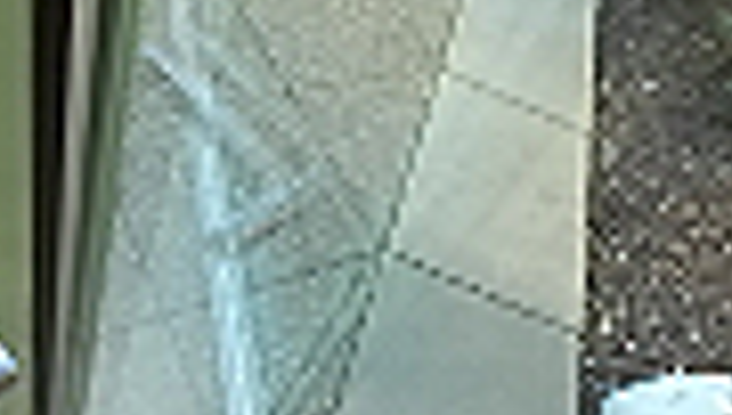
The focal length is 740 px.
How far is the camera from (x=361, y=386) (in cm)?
128.9

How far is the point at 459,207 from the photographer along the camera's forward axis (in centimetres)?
153.8

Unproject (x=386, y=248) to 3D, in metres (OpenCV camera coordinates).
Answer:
(0.041, 0.078, 1.439)

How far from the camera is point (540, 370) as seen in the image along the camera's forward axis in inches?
54.25

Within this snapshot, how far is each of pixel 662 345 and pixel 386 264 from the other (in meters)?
0.59

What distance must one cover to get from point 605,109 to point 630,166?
0.590 feet

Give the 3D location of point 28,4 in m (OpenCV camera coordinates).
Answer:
(-0.113, -0.069, 0.248)

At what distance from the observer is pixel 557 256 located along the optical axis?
153.6 centimetres

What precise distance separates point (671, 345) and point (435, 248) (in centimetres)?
52.3

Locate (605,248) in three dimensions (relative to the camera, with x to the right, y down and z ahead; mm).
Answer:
(529, 89, 1608)

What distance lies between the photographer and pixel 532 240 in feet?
5.05

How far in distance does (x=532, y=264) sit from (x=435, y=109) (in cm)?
42.0

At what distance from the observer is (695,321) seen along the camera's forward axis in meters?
1.53

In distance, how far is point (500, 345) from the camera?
4.535ft

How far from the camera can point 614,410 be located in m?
1.29

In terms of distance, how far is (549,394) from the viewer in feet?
4.44
